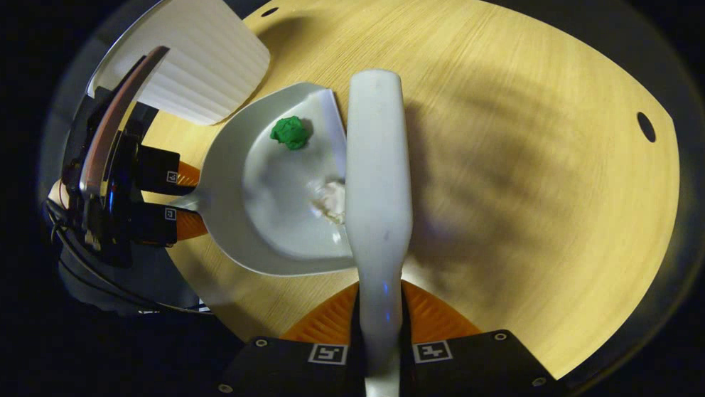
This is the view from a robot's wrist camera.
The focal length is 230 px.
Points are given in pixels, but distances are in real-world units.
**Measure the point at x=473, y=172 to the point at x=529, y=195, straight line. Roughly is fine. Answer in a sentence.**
That's roughly 0.06 m.

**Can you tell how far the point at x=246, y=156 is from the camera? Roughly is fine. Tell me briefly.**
0.23 m or so.

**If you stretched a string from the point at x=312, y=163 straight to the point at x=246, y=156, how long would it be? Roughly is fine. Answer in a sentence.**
My estimate is 0.09 m.

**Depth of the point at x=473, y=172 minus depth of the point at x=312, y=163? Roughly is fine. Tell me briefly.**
-0.04 m, approximately.

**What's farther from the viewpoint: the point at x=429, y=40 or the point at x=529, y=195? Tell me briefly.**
Probably the point at x=429, y=40.

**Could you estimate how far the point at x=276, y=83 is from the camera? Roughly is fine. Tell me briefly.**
Approximately 0.24 m.

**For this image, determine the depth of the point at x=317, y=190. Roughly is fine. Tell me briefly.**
Roughly 0.21 m from the viewpoint.

